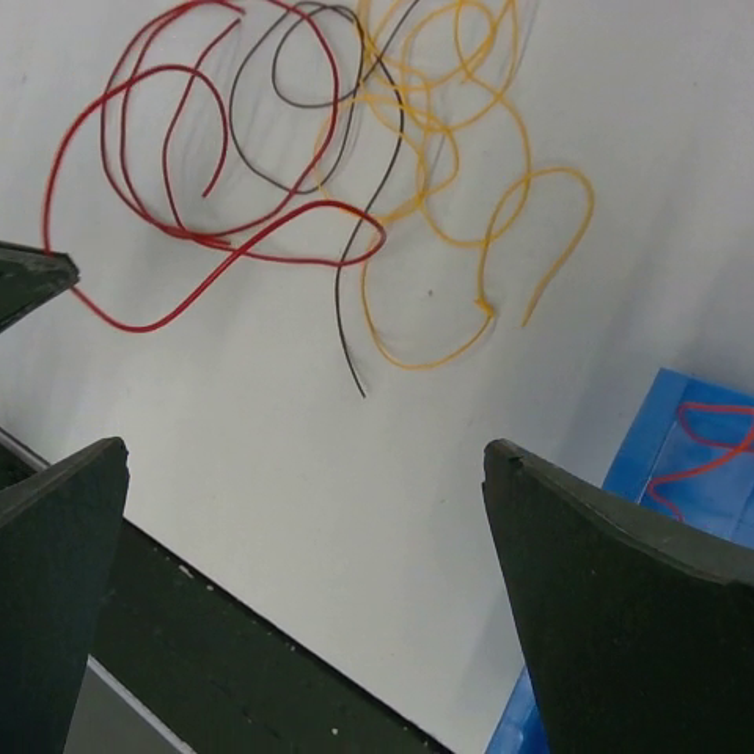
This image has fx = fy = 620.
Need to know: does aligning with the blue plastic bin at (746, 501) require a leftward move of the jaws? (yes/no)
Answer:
no
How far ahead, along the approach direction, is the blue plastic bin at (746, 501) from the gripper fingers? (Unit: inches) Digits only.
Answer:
2.1
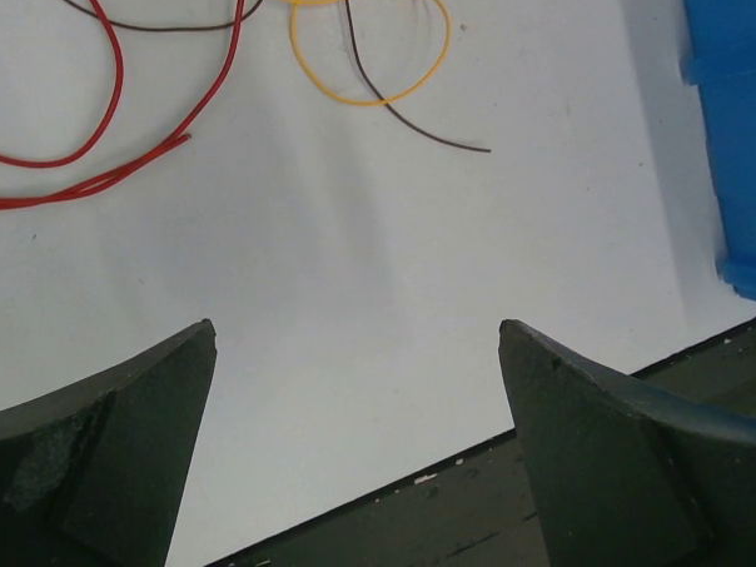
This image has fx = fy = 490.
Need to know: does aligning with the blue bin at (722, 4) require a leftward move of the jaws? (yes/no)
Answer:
no
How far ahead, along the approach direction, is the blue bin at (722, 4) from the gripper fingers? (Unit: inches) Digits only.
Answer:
8.3
